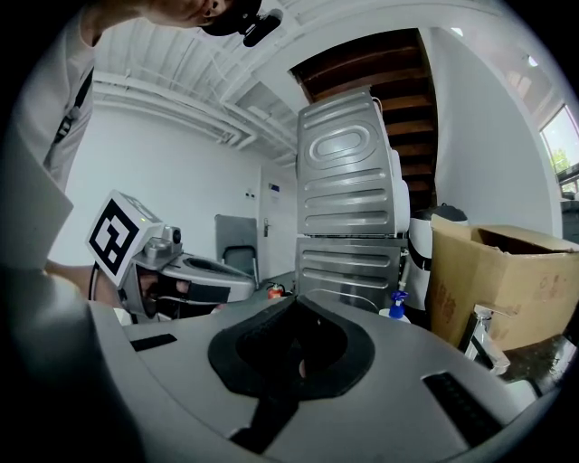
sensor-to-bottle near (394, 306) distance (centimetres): 22
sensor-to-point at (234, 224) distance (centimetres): 170
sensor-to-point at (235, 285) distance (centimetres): 13
